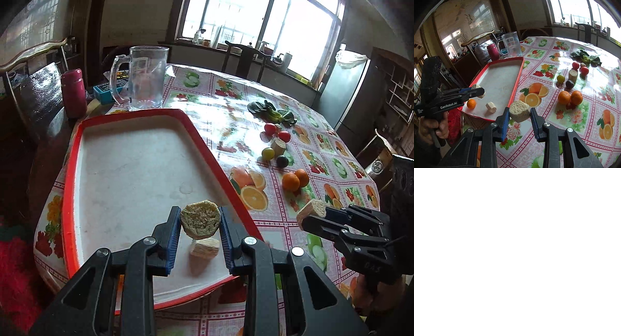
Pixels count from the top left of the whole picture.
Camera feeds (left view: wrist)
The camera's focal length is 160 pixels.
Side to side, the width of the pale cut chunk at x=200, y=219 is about 2.7 centimeters.
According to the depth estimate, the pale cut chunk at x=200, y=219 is 10.3 centimeters from the camera.
